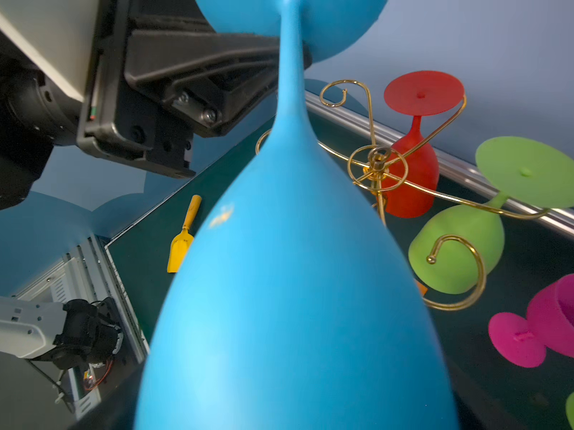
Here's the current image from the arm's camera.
(1) Using depth, how far is the spot at pixel (416, 43) from the spot at pixel (499, 181)? (in millimeters)
Solution: about 407 mm
(2) please estimate depth for the spot at pixel (78, 269)
(in millimeters)
Solution: about 655 mm
(3) Judging from the image, how far is the spot at pixel (427, 18) from the spot at pixel (78, 269)? (in millimeters)
Solution: about 971 mm
(4) Say the depth of the spot at pixel (31, 242). (in millimeters)
Solution: about 617 mm
(5) What's the depth to the spot at pixel (427, 18)? (in millimeters)
Solution: about 424 mm
(6) From the camera's point of view, which is nearer: the spot at pixel (499, 181) or the spot at pixel (416, 43)?
Solution: the spot at pixel (499, 181)
